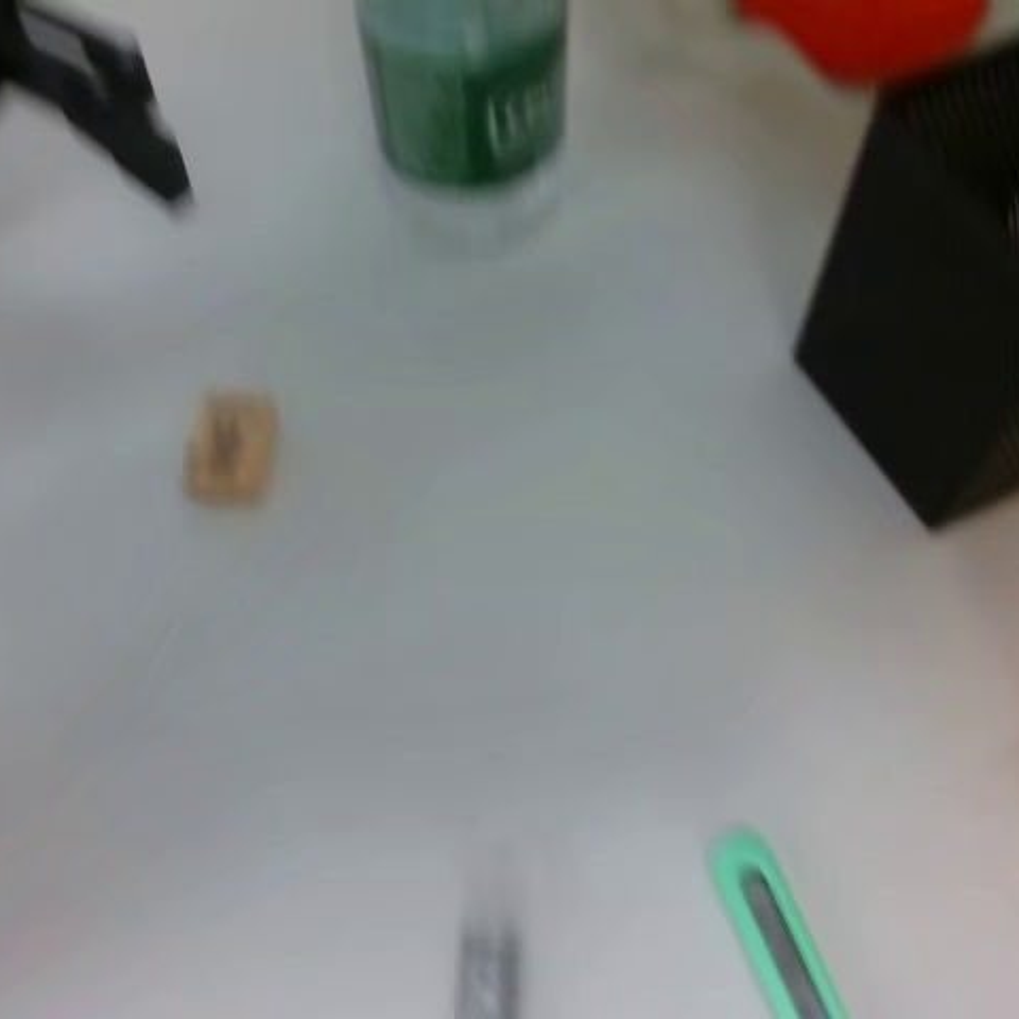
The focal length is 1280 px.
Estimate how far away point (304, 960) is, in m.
0.313
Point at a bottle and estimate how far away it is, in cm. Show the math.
Location: (465, 73)
Edge pixels: (376, 123), (563, 123)
Size in pixels = 563 - 376 = 187 px
Actual size ≈ 5.5 cm
Depth = focal length × actual size / size in pixels = 1280 × 5.5 / 187 = 37.6 cm
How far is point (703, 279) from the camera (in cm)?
40.2
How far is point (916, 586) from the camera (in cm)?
35.1
